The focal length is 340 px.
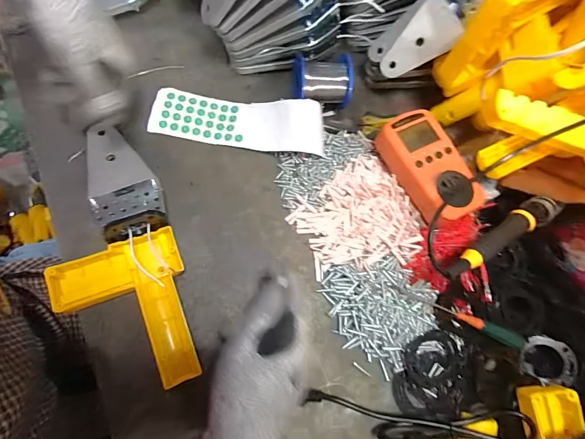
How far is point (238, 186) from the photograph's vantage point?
15.48 inches

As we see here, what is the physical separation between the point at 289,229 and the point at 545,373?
1.028 feet

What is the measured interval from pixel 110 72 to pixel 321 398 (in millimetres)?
369

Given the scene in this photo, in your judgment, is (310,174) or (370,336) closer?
(370,336)

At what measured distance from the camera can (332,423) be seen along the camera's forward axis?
329 millimetres

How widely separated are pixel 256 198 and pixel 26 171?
43.76 inches

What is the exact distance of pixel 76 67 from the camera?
0.288 m

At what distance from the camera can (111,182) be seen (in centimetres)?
34.8

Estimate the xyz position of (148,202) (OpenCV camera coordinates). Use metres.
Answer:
(-0.147, -0.017, 0.344)

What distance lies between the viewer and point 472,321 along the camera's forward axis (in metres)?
0.346

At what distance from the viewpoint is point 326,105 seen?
0.428m

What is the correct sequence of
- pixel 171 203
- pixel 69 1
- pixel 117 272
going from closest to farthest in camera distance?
pixel 69 1
pixel 117 272
pixel 171 203

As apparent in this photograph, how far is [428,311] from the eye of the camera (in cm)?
36.3

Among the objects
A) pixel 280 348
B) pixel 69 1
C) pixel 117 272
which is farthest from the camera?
pixel 117 272

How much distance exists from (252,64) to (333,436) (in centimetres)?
42.8

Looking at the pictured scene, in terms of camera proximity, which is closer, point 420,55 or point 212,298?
point 212,298

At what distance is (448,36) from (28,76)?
19.07 inches

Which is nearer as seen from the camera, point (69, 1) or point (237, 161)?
point (69, 1)

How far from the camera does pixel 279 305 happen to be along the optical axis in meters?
0.263

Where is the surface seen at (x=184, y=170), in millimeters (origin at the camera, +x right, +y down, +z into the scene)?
(-125, -56, 386)

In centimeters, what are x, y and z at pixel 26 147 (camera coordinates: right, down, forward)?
(-90.2, -24.5, 113.8)

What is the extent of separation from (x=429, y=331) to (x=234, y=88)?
36.6 centimetres

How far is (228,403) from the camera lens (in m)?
0.223
